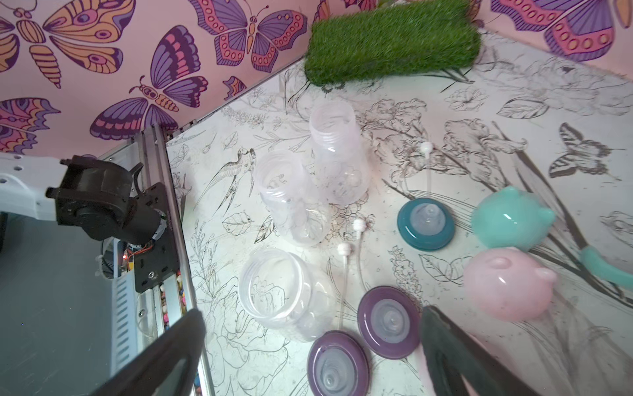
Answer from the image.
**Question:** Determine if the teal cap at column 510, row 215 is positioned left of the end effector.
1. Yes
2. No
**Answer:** 2

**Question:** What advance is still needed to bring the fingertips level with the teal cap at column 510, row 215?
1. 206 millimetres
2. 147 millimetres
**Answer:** 2

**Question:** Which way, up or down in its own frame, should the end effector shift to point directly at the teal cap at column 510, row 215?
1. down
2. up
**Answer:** 1

